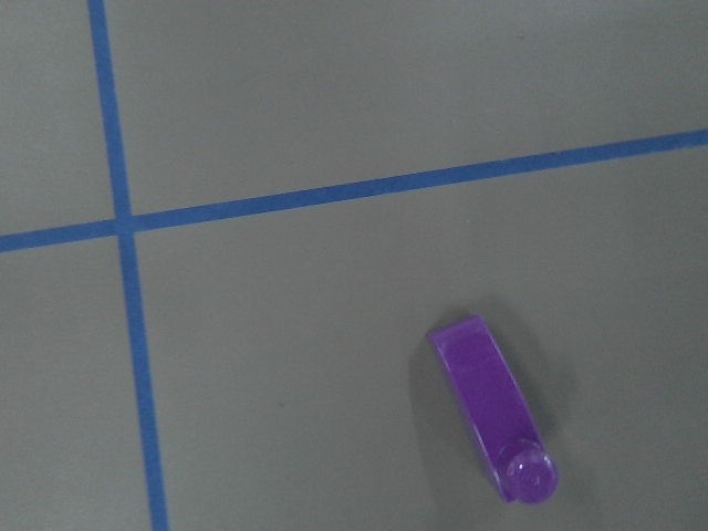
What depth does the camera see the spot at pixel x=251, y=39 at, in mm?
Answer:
315 mm
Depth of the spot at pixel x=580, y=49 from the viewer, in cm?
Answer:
32.1 cm
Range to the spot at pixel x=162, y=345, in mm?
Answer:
307 mm
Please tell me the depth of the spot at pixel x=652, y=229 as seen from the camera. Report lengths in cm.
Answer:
31.8 cm
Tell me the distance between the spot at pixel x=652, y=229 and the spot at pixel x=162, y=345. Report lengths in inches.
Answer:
12.1 in
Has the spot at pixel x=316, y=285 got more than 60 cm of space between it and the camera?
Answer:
nope
